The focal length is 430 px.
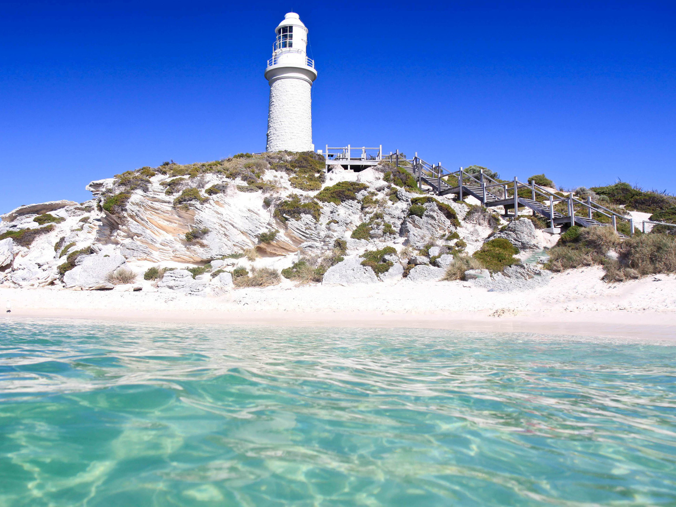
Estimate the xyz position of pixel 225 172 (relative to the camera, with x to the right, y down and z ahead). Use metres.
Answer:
(-6.64, -4.78, 25.37)

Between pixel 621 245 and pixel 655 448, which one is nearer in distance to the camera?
pixel 655 448

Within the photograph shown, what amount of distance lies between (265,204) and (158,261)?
20.6 ft

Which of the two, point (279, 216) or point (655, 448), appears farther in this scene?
point (279, 216)

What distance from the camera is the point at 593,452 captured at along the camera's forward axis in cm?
304

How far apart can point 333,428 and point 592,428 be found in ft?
7.10

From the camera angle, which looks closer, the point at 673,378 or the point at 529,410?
the point at 529,410

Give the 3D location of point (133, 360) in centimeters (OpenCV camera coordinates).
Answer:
(-300, 157, 631)

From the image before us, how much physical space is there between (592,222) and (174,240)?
2011cm

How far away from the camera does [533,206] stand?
20.8 meters

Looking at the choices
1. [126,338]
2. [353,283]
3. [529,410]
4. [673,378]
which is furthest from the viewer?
[353,283]

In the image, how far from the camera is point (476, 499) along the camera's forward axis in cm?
248

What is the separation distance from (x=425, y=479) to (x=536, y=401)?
2190 mm

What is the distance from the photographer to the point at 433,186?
27.6 meters

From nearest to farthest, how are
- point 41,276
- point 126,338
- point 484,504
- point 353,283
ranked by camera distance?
point 484,504 → point 126,338 → point 353,283 → point 41,276

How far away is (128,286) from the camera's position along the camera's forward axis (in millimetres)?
19424

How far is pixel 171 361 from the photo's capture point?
6276 millimetres

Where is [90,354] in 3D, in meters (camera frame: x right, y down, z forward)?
(-3.91, 1.59, 6.82)

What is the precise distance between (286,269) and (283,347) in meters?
11.7

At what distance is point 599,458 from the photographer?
2955mm

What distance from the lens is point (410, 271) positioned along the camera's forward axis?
59.4ft

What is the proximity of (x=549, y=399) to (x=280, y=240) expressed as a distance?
61.8 ft

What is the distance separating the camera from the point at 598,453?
3032mm
